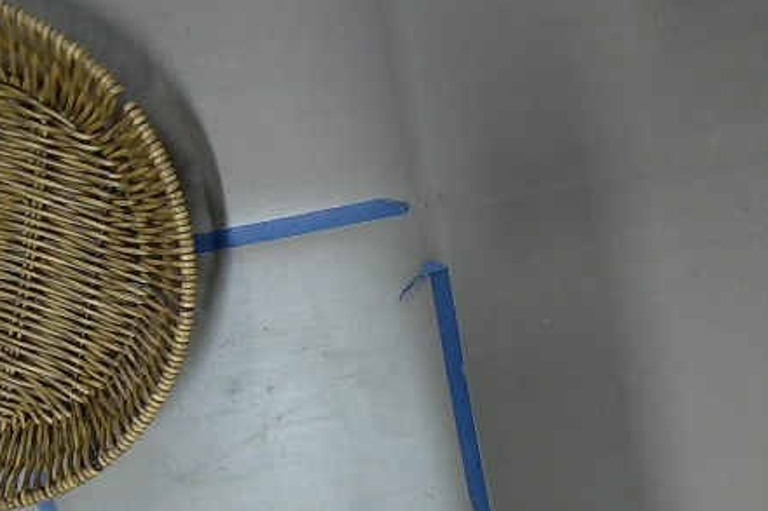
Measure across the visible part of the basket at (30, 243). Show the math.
Actual size ≈ 23.4 cm
Edges: (27, 13), (27, 504)
Size in the image = 504 - 13 = 491 px
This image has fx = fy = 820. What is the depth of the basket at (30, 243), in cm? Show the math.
Depth = focal length * actual size / size in the image = 820 * 23.4 / 491 = 39.1 cm
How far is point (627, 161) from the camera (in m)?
0.405
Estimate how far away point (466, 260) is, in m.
0.417
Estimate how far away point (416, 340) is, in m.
0.428
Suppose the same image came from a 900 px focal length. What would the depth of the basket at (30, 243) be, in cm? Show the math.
Depth = focal length * actual size / size in the image = 900 * 23.4 / 491 = 42.9 cm
